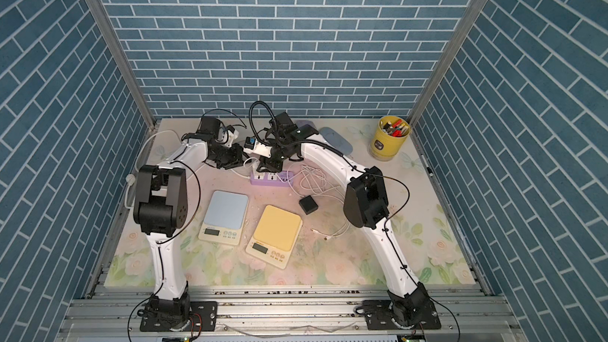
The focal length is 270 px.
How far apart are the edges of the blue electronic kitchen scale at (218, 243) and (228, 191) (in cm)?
17.1
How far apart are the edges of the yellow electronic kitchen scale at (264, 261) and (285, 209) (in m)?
0.177
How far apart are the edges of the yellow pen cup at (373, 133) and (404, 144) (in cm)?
12.5
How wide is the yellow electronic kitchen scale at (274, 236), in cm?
13.6
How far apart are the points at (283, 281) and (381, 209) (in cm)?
37.8
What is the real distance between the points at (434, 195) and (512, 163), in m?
0.295
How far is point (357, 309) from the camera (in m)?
0.757
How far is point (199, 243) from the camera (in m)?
0.884
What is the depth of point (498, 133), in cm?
80.4
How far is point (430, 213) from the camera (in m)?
0.969
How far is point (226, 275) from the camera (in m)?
0.826
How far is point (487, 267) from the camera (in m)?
0.848
